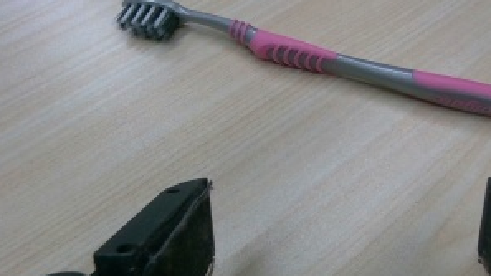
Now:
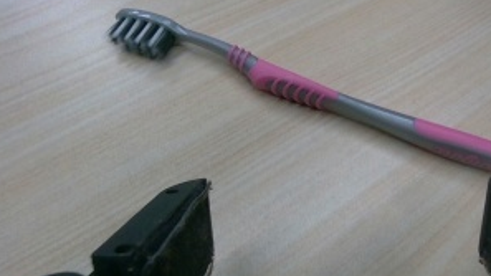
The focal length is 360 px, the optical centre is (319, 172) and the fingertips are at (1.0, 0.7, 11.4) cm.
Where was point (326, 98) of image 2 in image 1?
[325, 59]
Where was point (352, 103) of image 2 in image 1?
[351, 61]
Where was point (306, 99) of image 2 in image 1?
[307, 63]
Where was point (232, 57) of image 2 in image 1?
[233, 30]
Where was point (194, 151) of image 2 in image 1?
[203, 120]
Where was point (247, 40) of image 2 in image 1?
[246, 16]
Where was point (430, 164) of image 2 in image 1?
[432, 115]
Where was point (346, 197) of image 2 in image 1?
[351, 150]
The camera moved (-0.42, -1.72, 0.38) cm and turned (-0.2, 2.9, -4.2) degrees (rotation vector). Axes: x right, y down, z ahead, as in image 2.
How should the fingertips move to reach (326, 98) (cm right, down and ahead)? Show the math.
In image 1: (325, 59)
Lens distortion: small
With the camera's turn undone = (325, 59) rotated by (0.2, -2.9, 4.2) degrees = (315, 58)
Parallax in y = 58 - 98 = -40 px
Pixels from centre = 58 - 172 = -114 px
Depth = (focal length · move down - pixels from centre · move ahead) / parallax = (360 · (-1.72) - (-114) · 0.38) / (-40) = (-619.2 - (-43.32)) / (-40) = -575.88 / (-40) = 14.4 cm
Right of the camera = (x - centre x) · depth / focal length = (326 - 319) · 14.4 / 360 = 0.3 cm
Down from the camera = (y - centre y) · depth / focal length = (98 - 172) · 14.4 / 360 = -3.0 cm
From the fingertips = (right, down, depth) - fingertips = (0.3, -3.0, 14.4) - (1.0, 0.7, 11.4) = (-0.7, -3.7, 3.0) cm
If I closed now, would that point be between the fingertips? no
